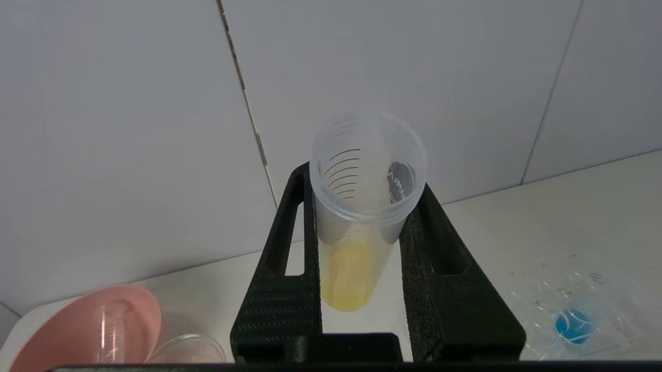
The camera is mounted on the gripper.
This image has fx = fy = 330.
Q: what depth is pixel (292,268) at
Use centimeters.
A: 47.9 cm.
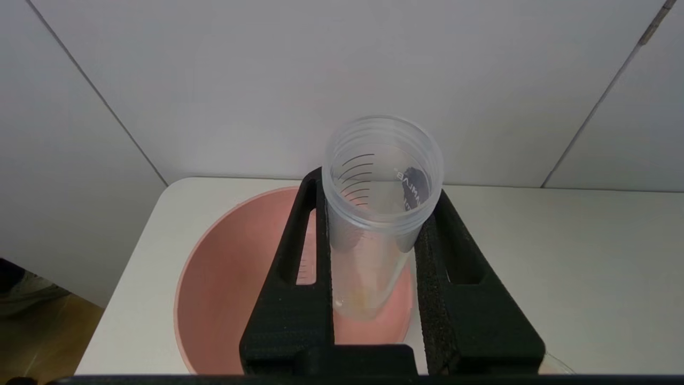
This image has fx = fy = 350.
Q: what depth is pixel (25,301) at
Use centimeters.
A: 97.2 cm.
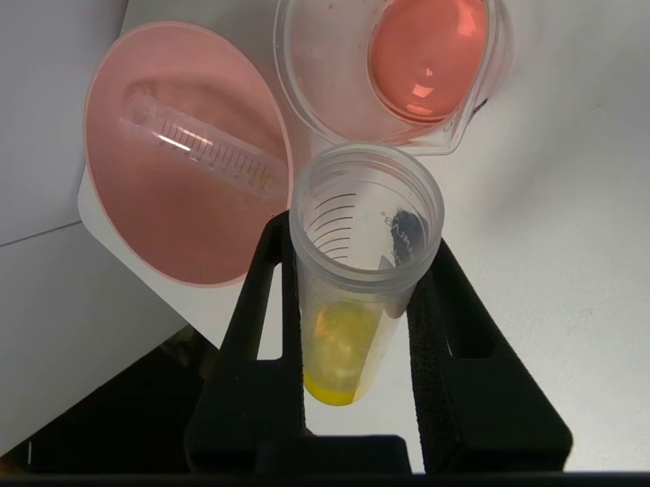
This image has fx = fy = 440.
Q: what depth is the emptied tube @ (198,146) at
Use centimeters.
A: 28.7 cm.
